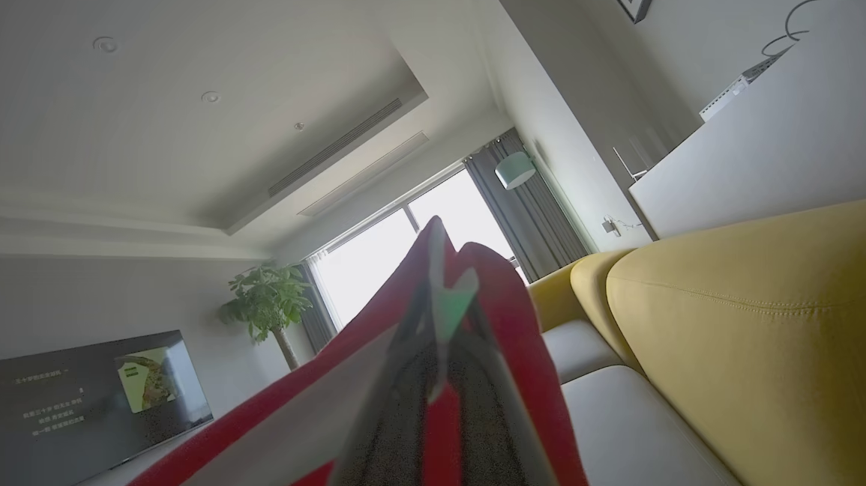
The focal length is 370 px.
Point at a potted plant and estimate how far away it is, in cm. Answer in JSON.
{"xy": [268, 303], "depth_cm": 295.4}
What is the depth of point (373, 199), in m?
3.426
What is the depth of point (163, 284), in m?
2.662
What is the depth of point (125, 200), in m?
2.343
